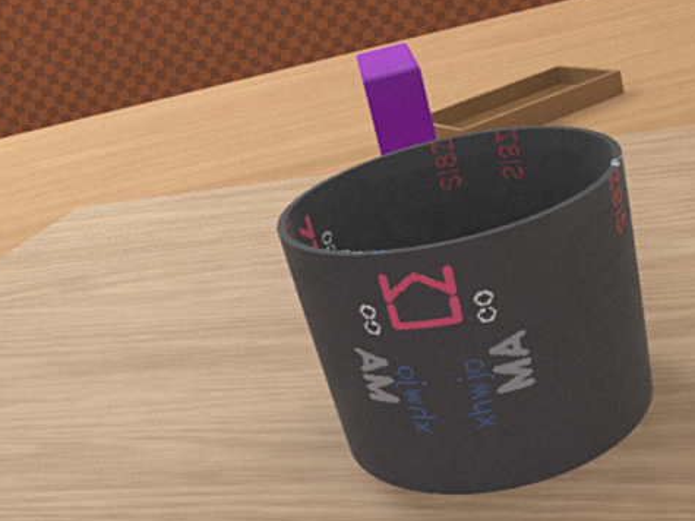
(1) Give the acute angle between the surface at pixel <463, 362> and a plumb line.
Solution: 2°
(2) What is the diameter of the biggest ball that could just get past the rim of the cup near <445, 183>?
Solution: 3 in
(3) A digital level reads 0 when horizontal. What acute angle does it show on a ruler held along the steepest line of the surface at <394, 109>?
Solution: 90°
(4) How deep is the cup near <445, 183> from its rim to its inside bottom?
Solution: 2 in
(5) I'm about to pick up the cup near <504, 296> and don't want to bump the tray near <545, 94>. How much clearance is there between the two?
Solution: 7 in
